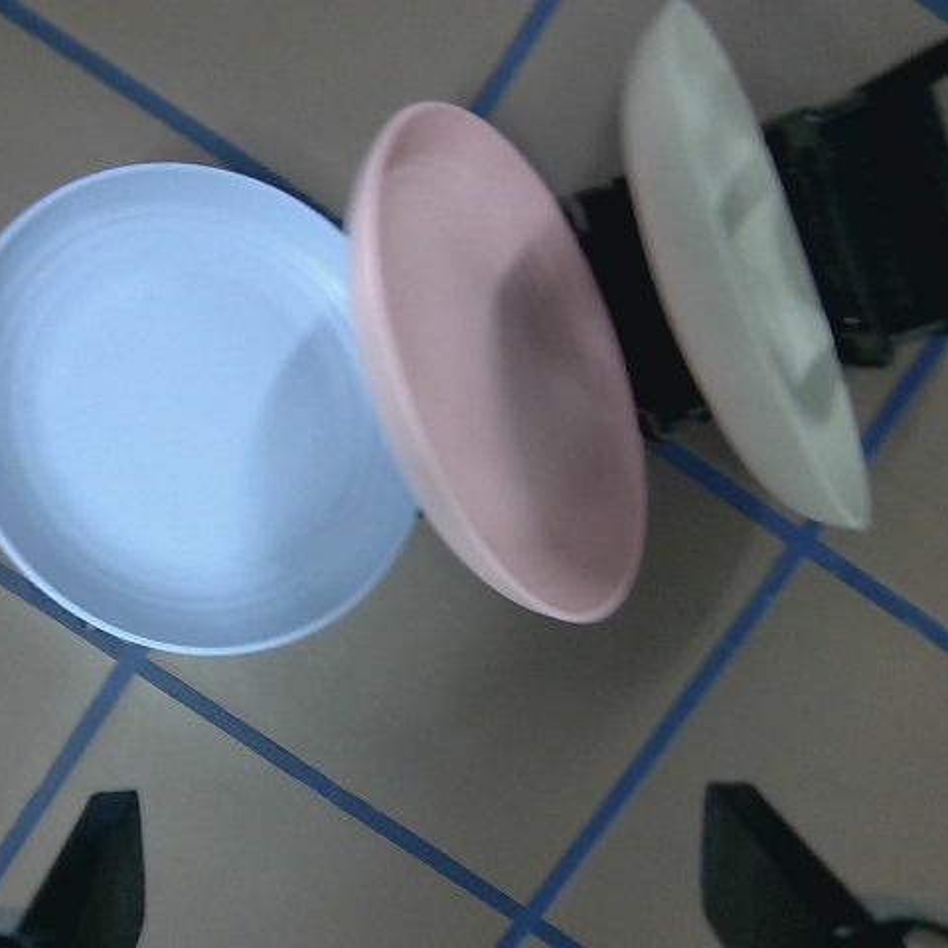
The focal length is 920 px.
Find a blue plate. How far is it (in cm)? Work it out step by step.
Position in the image: (174, 403)
Edges: (104, 173), (229, 654)
Apparent size = sqrt((229 - 104)^2 + (654 - 173)^2) = 497 px
Real size ≈ 21.3 cm
Depth = focal length * real size / apparent size = 920 * 21.3 / 497 = 39.4 cm
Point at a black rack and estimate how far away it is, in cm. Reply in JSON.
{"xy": [893, 218], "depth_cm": 41.3}
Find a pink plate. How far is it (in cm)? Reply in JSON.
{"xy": [500, 366], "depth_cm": 38.0}
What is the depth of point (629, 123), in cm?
30.8
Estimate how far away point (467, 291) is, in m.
0.371
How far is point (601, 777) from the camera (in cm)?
45.4
